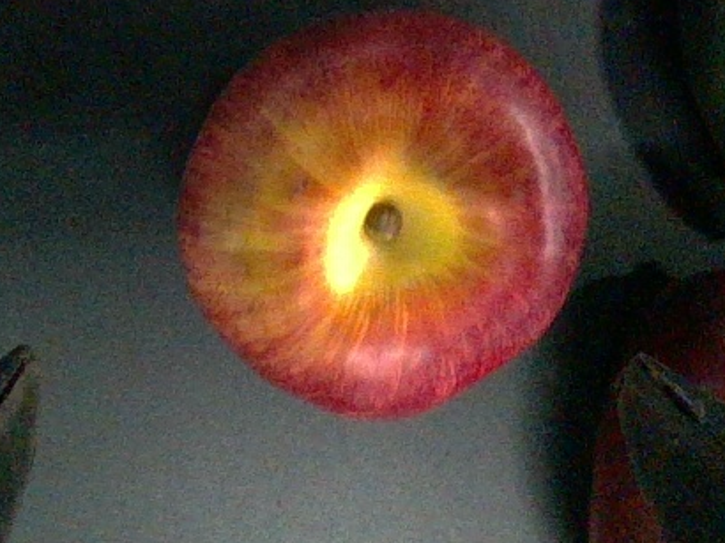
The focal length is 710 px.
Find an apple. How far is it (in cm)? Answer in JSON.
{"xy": [382, 214], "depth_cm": 12.0}
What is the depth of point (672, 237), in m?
0.189
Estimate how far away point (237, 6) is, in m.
0.178
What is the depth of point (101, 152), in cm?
17.6
